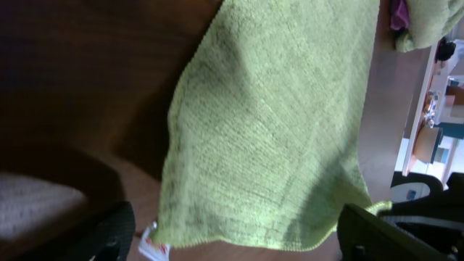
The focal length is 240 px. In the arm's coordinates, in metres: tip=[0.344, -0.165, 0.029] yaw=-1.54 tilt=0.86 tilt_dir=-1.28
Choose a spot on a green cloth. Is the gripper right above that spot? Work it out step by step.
Green cloth: pixel (263, 177)
Where the gripper would land: (186, 189)
Offset right in the picture ≈ 0.078 m
Offset up in the picture ≈ -0.024 m (measured in the arm's xy plane; from this camera angle, the point appears above the landing spot)
Picture right, in the arm's axes = (cos(yaw), sin(yaw)) = (cos(-1.54), sin(-1.54)) = (0.031, -1.000)
Picture up, in the arm's axes = (-sin(yaw), cos(yaw)) = (1.000, 0.031)
Move = offset right × picture right + offset up × picture up = 0.078 × (0.031, -1.000) + (-0.024) × (1.000, 0.031) = (-0.022, -0.079) m
Goal = tip + move = (0.344, -0.165) + (-0.022, -0.079) = (0.322, -0.244) m
Distance to move = √((-0.022)² + (-0.079)²) = 0.082 m
Lined up (within 0.02 m)? 0.082 ≥ 0.02, so no
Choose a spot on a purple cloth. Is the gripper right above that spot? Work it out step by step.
Purple cloth: pixel (396, 22)
Where the gripper would land: (186, 189)
Offset right in the picture ≈ 0.398 m
Offset up in the picture ≈ 0.130 m
Picture right, in the arm's axes = (cos(yaw), sin(yaw)) = (cos(-1.54), sin(-1.54)) = (0.031, -1.000)
Picture up, in the arm's axes = (-sin(yaw), cos(yaw)) = (1.000, 0.031)
Move = offset right × picture right + offset up × picture up = 0.398 × (0.031, -1.000) + 0.130 × (1.000, 0.031) = (0.142, -0.394) m
Goal = tip + move = (0.344, -0.165) + (0.142, -0.394) = (0.486, -0.559) m
Distance to move = √(0.142² + (-0.394)²) = 0.419 m
Lined up (within 0.02 m)? 0.419 ≥ 0.02, so no
